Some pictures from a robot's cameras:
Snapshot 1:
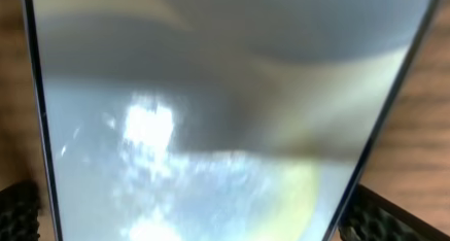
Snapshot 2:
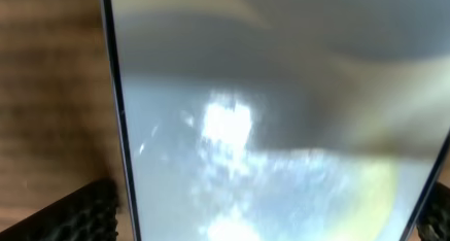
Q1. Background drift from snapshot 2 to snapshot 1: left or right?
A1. left

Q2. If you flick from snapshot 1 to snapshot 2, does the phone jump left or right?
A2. right

